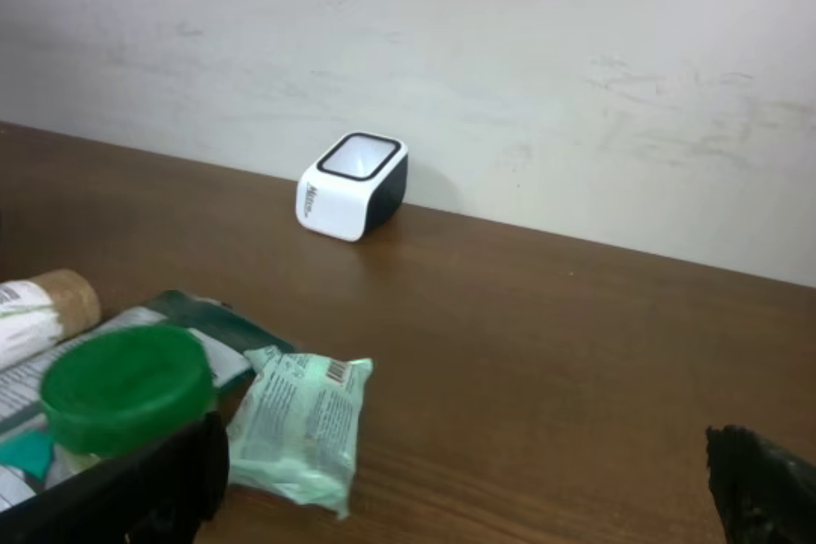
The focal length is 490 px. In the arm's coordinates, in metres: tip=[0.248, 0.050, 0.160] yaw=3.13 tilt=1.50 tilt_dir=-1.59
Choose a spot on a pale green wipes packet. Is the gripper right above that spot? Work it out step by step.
Pale green wipes packet: at (292, 429)
Where the gripper would land: below the image
Offset right in the image ≈ -0.076 m
Offset up in the image ≈ 0.119 m
Image right, in the arm's axes = (cos(yaw), sin(yaw)) = (cos(3.13), sin(3.13)) = (-1.000, 0.012)
Image up, in the arm's axes = (-sin(yaw), cos(yaw)) = (-0.012, -1.000)
Move = offset right × image right + offset up × image up = -0.076 × (-1.000, 0.012) + 0.119 × (-0.012, -1.000) = (0.075, -0.120) m
New position = tip + move = (0.248, 0.050) + (0.075, -0.120) = (0.323, -0.070) m
Distance to move = √(0.075² + (-0.120)²) = 0.142 m
Lined up (within 0.02 m)? 0.142 ≥ 0.02, so no
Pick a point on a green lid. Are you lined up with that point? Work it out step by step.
Green lid: at (124, 390)
Where the gripper would land: below the image
Offset right in the image ≈ -0.139 m
Offset up in the image ≈ 0.093 m
Image right, in the arm's axes = (cos(yaw), sin(yaw)) = (cos(3.13), sin(3.13)) = (-1.000, 0.012)
Image up, in the arm's axes = (-sin(yaw), cos(yaw)) = (-0.012, -1.000)
Move = offset right × image right + offset up × image up = -0.139 × (-1.000, 0.012) + 0.093 × (-0.012, -1.000) = (0.138, -0.095) m
New position = tip + move = (0.248, 0.050) + (0.138, -0.095) = (0.386, -0.045) m
Distance to move = √(0.138² + (-0.095)²) = 0.168 m
Lined up (within 0.02 m)? 0.168 ≥ 0.02, so no
